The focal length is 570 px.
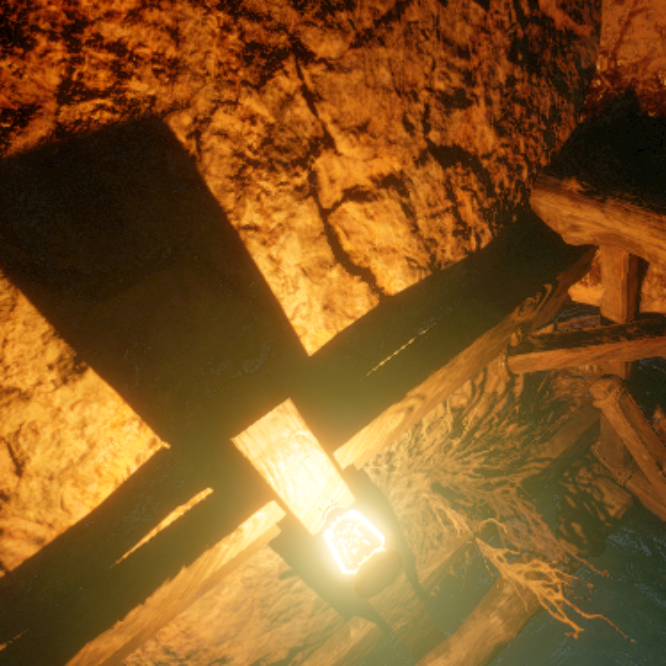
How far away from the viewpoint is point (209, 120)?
2.07m

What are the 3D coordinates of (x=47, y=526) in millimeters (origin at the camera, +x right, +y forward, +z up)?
(-1185, 2665, -823)

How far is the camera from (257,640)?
389 centimetres

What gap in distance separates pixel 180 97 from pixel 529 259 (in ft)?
6.85

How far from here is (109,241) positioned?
7.15ft

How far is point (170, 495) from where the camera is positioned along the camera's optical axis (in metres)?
3.01

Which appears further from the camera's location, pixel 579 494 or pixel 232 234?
pixel 579 494

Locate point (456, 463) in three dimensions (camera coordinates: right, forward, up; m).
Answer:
(0.89, 3.92, -0.92)

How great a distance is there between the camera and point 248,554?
307 cm

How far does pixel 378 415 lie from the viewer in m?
2.83

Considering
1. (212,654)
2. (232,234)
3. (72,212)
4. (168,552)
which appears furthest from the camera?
(212,654)

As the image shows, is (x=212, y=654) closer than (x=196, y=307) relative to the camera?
No

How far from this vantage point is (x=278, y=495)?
2.63 meters

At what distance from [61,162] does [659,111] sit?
9.31ft

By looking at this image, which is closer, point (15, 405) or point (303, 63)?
point (303, 63)

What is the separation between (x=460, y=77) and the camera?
264 centimetres

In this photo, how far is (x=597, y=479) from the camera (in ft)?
14.5

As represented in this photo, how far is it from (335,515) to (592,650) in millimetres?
8317

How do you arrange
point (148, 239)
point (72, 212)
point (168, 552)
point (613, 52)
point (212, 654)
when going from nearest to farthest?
point (72, 212) → point (148, 239) → point (168, 552) → point (613, 52) → point (212, 654)

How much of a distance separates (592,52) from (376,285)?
1.78m

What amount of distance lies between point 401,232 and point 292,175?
720 millimetres

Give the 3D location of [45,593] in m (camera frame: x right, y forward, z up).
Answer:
(-1.26, 2.82, -1.17)

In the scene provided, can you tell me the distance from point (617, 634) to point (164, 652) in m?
7.59
